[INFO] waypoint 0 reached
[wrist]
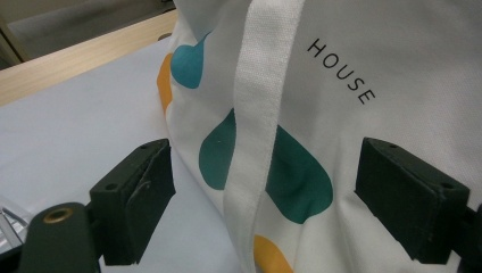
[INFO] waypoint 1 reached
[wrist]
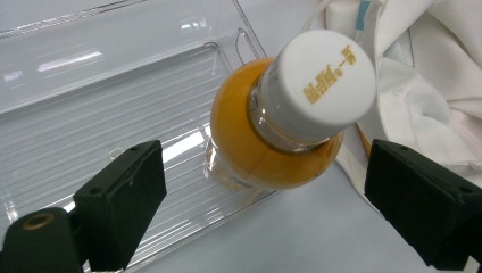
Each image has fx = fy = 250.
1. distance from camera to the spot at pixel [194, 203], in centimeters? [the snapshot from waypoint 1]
about 22.3 centimetres
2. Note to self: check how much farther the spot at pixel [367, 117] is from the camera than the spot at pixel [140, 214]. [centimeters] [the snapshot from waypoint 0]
about 7.2 centimetres
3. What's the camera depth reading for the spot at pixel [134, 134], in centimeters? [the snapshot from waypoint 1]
about 22.5 centimetres
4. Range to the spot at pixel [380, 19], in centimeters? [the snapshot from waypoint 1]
about 20.9 centimetres
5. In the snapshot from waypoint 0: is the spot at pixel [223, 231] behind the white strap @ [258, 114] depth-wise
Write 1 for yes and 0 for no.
1
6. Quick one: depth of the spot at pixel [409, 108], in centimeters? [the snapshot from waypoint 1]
about 21.6 centimetres
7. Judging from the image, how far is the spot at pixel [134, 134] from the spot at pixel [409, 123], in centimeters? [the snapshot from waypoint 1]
about 24.5 centimetres
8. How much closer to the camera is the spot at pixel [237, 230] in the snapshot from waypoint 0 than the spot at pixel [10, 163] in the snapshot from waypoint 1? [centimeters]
9.0 centimetres
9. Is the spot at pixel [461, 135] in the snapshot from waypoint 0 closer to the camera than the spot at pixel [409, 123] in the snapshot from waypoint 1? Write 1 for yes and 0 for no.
1
